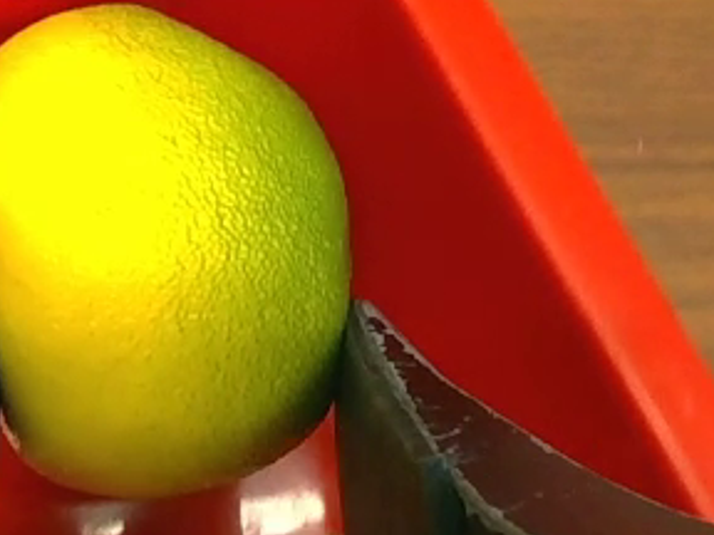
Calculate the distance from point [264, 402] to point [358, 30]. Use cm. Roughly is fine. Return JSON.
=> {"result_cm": 6}
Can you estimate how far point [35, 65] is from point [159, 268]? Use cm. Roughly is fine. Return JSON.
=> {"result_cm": 3}
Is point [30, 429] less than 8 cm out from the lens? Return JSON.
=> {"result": false}
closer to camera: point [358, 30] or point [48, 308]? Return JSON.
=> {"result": "point [48, 308]"}
